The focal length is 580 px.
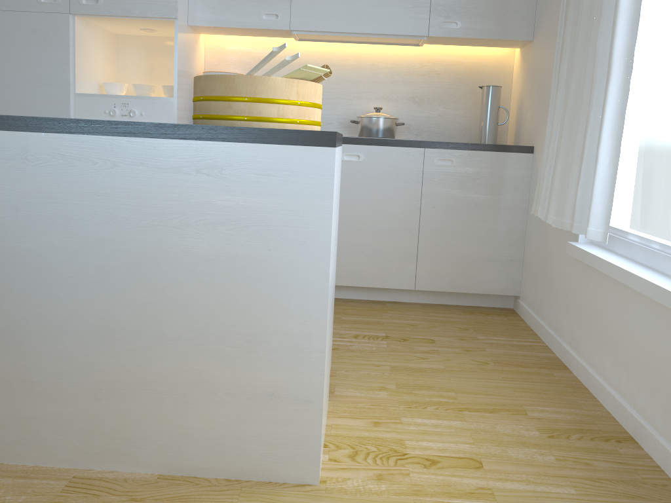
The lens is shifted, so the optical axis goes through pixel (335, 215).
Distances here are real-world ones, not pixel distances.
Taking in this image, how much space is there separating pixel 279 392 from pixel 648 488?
1078 millimetres

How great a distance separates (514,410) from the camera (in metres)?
2.08

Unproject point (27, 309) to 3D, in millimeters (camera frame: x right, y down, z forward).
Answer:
(-816, 251, 1539)

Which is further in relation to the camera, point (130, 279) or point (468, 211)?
point (468, 211)

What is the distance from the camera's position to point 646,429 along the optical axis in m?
1.84

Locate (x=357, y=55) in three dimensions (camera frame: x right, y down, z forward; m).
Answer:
(0.14, -1.03, 3.75)

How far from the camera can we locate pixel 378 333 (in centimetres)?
284

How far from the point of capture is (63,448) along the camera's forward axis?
1.59m

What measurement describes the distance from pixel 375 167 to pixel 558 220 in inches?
45.2

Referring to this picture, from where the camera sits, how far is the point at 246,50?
377 centimetres

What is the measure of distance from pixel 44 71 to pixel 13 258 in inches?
83.1

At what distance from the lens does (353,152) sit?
3.24 metres

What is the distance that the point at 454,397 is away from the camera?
2164 millimetres

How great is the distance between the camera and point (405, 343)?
272 cm

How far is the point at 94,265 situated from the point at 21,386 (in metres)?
0.40

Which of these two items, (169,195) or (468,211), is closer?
(169,195)

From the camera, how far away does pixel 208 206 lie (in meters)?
1.49

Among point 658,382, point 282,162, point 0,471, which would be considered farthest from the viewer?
point 658,382

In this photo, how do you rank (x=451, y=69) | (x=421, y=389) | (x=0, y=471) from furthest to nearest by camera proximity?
(x=451, y=69)
(x=421, y=389)
(x=0, y=471)

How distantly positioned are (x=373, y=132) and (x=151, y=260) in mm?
2228

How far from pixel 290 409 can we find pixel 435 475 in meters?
0.47

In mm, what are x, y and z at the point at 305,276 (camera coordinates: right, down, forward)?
(-77, 160, 1500)
